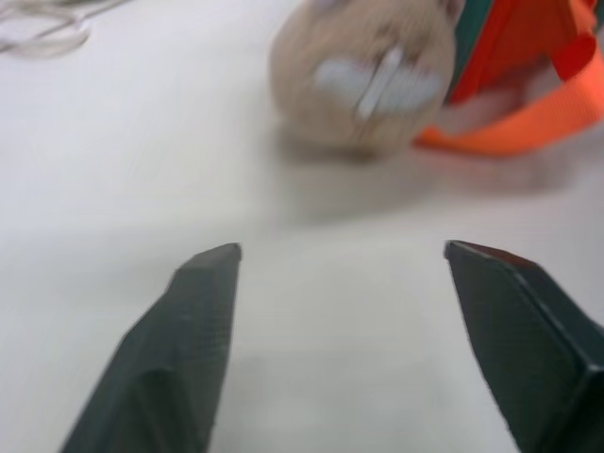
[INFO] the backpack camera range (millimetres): No backpack visible
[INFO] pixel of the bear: column 363, row 81
